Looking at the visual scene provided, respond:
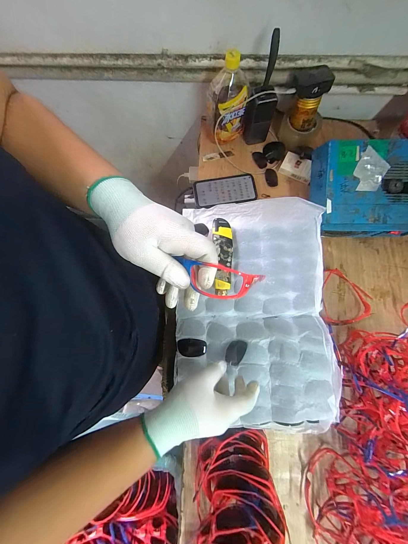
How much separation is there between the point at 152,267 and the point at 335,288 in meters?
0.501

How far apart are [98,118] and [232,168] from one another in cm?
45.1

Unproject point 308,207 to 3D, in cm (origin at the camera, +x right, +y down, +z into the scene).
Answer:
(20.4, -12.5, 43.9)

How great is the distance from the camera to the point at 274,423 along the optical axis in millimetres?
400

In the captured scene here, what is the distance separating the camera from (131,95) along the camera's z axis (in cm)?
60.5

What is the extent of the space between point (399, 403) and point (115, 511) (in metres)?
0.693

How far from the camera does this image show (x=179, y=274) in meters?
0.231

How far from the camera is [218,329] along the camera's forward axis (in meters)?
0.437

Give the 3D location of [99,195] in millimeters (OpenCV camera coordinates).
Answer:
(-109, -80, 236)

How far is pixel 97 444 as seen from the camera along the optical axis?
10.55 inches

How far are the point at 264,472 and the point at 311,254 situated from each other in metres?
0.419

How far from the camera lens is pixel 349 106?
640mm

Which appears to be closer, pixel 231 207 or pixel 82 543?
pixel 231 207

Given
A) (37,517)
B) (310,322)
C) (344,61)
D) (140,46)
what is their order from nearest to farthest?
(37,517)
(310,322)
(344,61)
(140,46)

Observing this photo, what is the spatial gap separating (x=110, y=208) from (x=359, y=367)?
515mm

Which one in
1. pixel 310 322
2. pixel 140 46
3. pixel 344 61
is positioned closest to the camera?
pixel 310 322

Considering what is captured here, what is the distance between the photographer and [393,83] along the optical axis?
0.558 meters

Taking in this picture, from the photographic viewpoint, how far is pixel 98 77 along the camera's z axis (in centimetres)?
55.8

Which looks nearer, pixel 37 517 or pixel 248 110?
pixel 37 517

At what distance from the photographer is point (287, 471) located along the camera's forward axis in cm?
47.8

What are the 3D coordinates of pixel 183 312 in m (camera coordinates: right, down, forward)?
(-0.042, 0.082, 0.454)

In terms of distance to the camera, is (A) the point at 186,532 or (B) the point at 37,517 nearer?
(B) the point at 37,517

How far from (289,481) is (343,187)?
636mm
